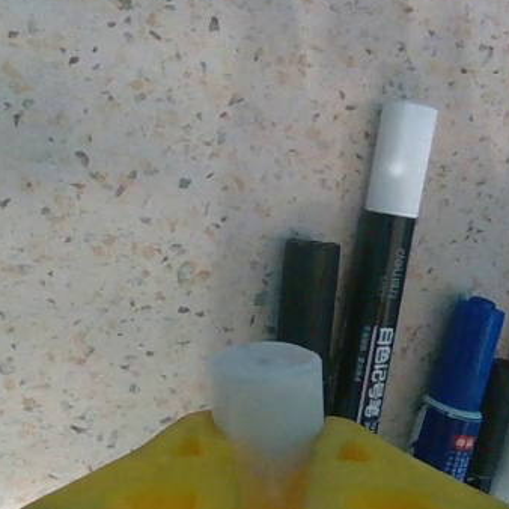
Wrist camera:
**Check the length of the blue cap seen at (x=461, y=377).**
0.034 metres

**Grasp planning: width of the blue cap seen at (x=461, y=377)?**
0.015 metres

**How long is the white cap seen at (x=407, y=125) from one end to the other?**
0.030 metres

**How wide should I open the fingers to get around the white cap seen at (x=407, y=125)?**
0.015 metres

